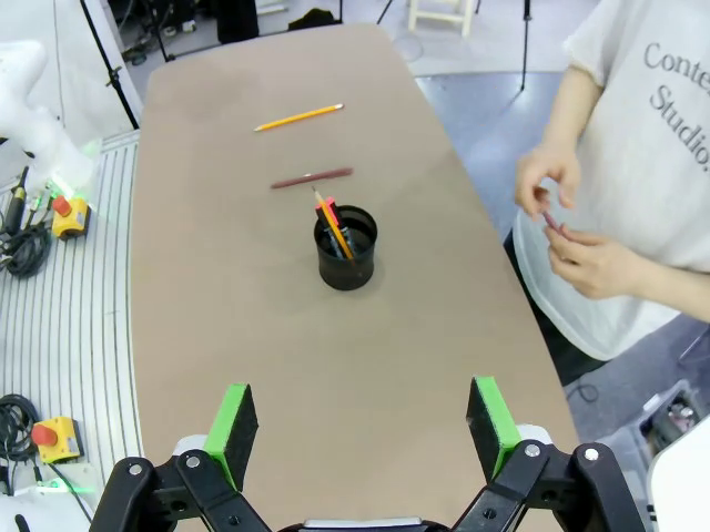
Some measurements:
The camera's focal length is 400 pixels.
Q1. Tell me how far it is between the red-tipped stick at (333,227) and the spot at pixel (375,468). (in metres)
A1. As the crow flies, the red-tipped stick at (333,227) to the spot at pixel (375,468) is 0.316 m.

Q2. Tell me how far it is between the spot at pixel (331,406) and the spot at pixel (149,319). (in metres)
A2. As the crow flies, the spot at pixel (331,406) to the spot at pixel (149,319) is 0.307 m.

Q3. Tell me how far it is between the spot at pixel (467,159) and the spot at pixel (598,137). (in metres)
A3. As the crow flies, the spot at pixel (467,159) to the spot at pixel (598,137) is 1.546 m.

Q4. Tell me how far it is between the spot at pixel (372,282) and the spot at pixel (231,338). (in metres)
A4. As the crow flies, the spot at pixel (372,282) to the spot at pixel (231,338) is 0.221 m.

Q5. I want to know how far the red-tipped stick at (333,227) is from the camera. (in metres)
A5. Seen from the camera, the red-tipped stick at (333,227) lies at a depth of 0.514 m.

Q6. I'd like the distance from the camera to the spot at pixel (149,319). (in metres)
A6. Looking through the camera, the spot at pixel (149,319) is about 0.562 m away.

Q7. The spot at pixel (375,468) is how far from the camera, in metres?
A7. The camera's distance to the spot at pixel (375,468) comes out to 0.477 m.

